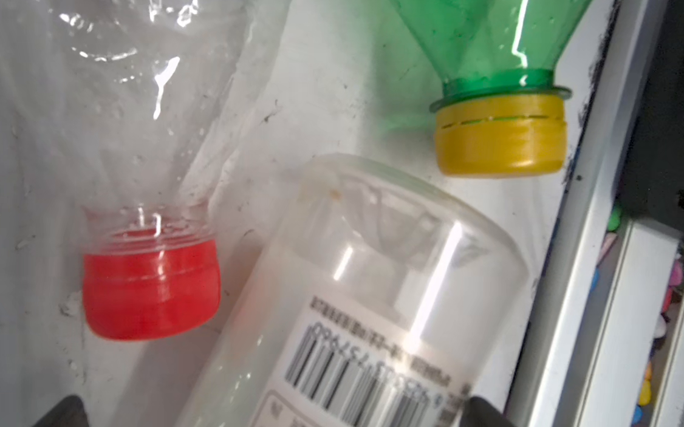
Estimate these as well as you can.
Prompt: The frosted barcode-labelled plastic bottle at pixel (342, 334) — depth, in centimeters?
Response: Roughly 7.7 centimeters.

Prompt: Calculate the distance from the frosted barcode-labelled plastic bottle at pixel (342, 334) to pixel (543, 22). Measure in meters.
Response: Around 0.080 meters.

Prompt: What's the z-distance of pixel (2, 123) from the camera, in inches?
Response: Roughly 4.1 inches.

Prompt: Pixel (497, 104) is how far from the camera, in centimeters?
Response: The camera is 10.2 centimeters from pixel (497, 104).

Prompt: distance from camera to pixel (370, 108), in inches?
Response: 5.3 inches or so.

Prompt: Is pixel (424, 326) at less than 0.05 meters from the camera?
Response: no

